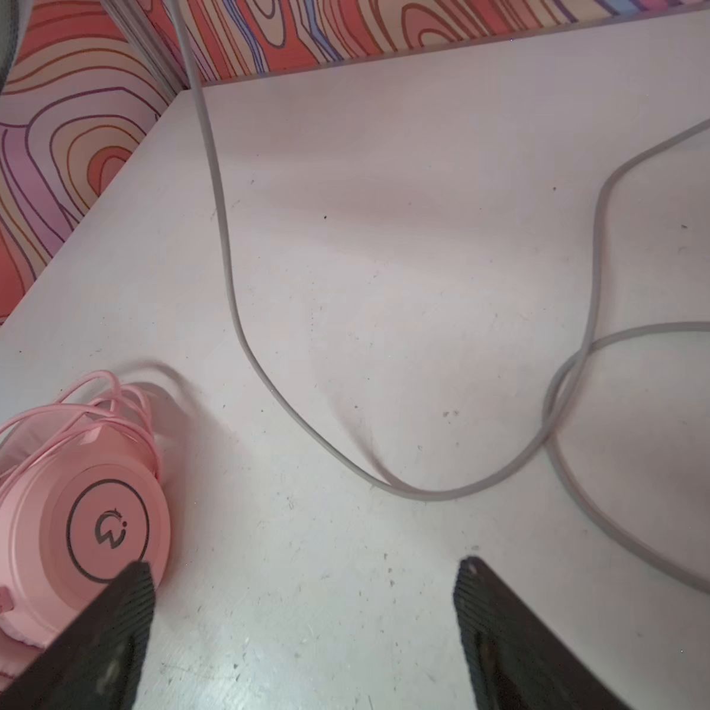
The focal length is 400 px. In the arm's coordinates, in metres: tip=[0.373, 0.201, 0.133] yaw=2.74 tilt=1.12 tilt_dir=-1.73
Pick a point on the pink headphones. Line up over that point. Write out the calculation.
Pink headphones: pixel (68, 511)
Going straight down, the gripper lands at: (418, 607)
Offset right in the picture: about -0.161 m
Offset up in the picture: about 0.044 m
Picture right, in the arm's axes = (cos(yaw), sin(yaw)) = (cos(2.74), sin(2.74)) = (-0.920, 0.391)
Picture up, in the arm's axes = (-sin(yaw), cos(yaw)) = (-0.391, -0.920)
Move = offset right * picture right + offset up * picture up = -0.161 * (-0.920, 0.391) + 0.044 * (-0.391, -0.920) = (0.131, -0.103) m
Target = tip + move = (0.373, 0.201) + (0.131, -0.103) = (0.504, 0.098) m
Distance to move = sqrt(0.131^2 + (-0.103)^2) = 0.167 m
Lined up to begin with (within 0.02 m)? 0.167 >= 0.02, so no
